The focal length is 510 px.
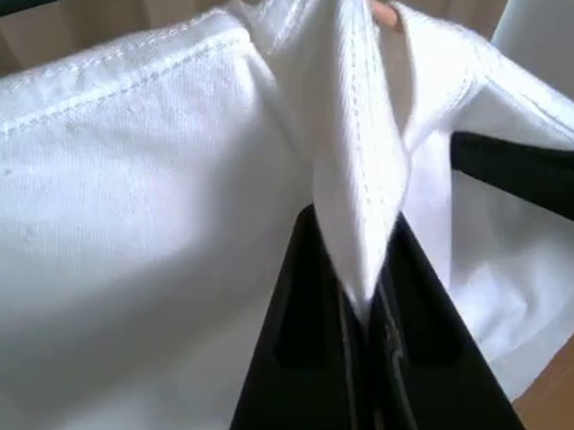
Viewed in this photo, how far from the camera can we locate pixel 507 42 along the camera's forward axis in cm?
138.7

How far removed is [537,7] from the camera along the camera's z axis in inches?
49.93

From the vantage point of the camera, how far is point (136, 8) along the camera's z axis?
31.90 inches

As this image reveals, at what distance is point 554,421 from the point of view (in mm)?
1273

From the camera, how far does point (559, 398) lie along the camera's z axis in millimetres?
1310

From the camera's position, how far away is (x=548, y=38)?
128.1 cm
